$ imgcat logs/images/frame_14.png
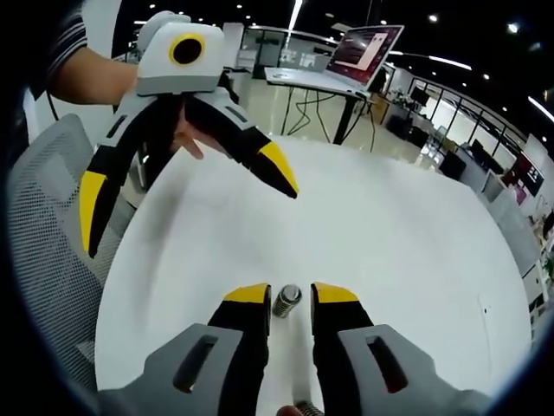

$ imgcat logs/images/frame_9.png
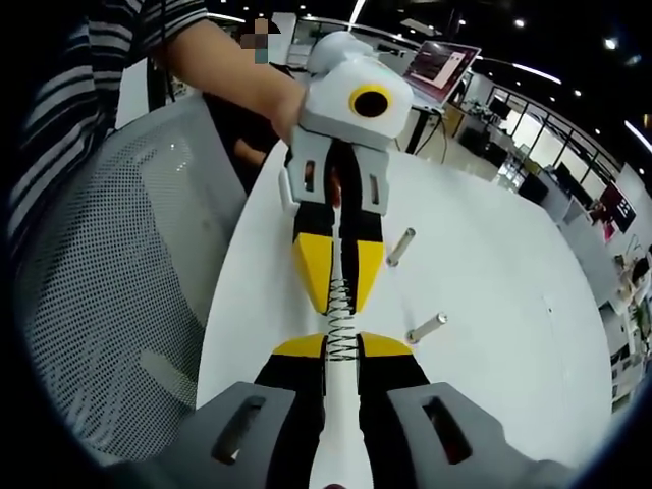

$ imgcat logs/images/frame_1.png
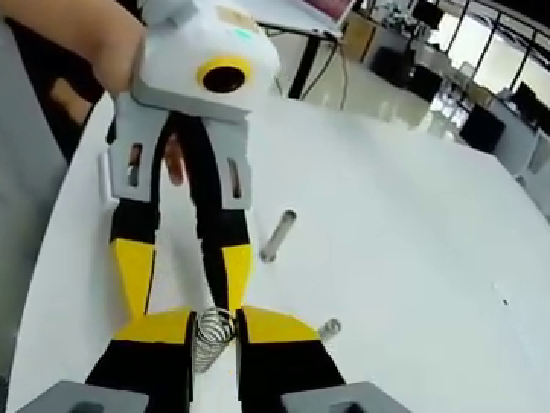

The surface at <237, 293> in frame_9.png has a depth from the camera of 203 millimeters.
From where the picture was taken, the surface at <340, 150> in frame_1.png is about 536 millimeters away.
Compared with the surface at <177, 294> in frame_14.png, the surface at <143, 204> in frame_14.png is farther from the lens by 65 millimeters.
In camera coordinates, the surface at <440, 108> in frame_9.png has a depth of 458 millimeters.
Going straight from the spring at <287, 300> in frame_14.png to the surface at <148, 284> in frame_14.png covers 143 millimeters.
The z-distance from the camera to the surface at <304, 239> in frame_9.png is 126 millimeters.
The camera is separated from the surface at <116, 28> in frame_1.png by 174 millimeters.
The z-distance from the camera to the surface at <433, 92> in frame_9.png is 475 millimeters.
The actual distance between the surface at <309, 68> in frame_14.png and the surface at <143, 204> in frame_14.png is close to 4931 millimeters.
